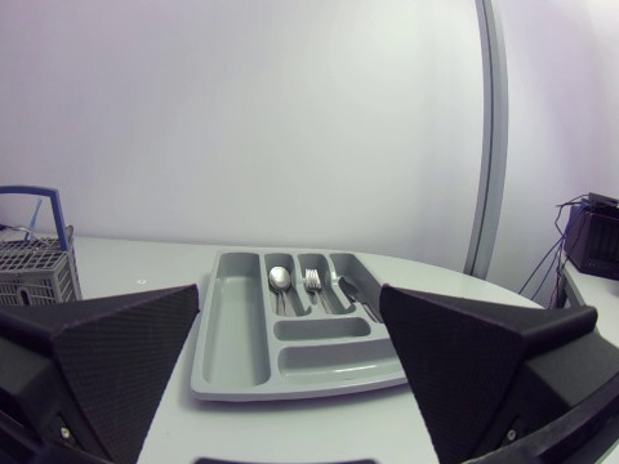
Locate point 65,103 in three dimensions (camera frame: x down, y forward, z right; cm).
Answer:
(-38.8, 60.1, -74.8)

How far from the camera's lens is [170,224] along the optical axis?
2.504 ft

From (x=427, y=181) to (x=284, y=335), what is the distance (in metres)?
0.687

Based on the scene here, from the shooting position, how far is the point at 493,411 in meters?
0.043

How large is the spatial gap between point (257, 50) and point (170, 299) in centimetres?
78.8

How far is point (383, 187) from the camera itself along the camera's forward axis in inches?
32.70

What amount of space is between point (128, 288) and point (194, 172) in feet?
1.247

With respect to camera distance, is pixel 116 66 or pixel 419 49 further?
pixel 419 49

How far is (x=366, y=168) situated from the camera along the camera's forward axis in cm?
80.8

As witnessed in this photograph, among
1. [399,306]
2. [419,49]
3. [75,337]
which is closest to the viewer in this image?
[75,337]

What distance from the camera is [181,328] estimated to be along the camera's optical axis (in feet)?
0.273

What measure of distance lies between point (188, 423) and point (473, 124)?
104.5 centimetres

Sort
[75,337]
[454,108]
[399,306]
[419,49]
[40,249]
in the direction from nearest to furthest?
1. [75,337]
2. [399,306]
3. [40,249]
4. [419,49]
5. [454,108]

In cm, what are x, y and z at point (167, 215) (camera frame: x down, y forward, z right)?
(-4.2, 75.5, -39.9)

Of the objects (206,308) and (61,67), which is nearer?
(206,308)

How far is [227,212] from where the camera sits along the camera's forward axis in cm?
78.1

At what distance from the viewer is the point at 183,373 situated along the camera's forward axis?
0.976 ft

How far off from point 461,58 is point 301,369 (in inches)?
39.21

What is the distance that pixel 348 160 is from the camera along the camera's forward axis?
795mm

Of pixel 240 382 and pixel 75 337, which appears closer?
pixel 75 337

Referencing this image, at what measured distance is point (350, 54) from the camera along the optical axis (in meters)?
0.713

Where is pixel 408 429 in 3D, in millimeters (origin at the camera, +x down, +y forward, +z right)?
(203, 238, 103)

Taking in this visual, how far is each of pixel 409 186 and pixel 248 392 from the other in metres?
0.751
